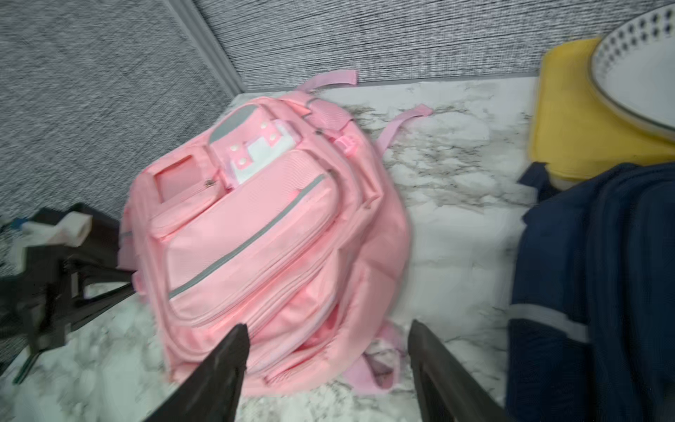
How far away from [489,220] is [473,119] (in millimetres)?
154

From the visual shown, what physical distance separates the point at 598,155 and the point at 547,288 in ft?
0.539

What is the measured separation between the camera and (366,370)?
0.214 m

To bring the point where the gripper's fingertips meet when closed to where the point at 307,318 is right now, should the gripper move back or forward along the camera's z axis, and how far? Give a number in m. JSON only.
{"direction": "forward", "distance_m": 0.110}

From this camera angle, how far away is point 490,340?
199 mm

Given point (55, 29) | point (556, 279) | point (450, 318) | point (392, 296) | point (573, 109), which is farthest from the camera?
point (55, 29)

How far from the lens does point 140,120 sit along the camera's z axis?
53.0cm

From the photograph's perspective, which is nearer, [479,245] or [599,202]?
[599,202]

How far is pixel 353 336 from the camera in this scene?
197 millimetres

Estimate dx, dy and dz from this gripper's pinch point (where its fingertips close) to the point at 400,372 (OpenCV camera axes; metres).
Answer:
(0.061, 0.085, 0.111)

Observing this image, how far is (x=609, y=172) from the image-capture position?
0.188 m

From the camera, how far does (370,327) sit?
20.8cm

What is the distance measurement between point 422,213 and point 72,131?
64.2cm

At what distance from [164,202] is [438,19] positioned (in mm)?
475

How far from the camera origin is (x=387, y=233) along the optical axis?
0.248m

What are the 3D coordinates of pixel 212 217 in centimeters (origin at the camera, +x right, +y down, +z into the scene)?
(-14.5, 1.3, 29.0)

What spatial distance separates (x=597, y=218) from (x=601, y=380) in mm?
100

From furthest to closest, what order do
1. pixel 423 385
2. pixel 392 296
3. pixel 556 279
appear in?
pixel 392 296, pixel 556 279, pixel 423 385

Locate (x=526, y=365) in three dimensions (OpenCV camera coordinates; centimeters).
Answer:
(13.2, 9.9, 15.8)

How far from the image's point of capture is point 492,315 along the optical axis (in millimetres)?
207

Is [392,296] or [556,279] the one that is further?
[392,296]

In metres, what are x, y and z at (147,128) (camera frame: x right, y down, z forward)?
(-0.421, -0.168, 0.543)

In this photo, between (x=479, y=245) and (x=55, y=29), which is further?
(x=55, y=29)

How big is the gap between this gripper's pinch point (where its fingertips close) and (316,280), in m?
0.126

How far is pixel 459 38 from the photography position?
1.158 ft

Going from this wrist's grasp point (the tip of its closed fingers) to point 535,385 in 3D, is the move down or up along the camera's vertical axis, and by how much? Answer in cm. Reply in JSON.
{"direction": "down", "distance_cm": 5.7}

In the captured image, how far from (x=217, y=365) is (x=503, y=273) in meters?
0.246
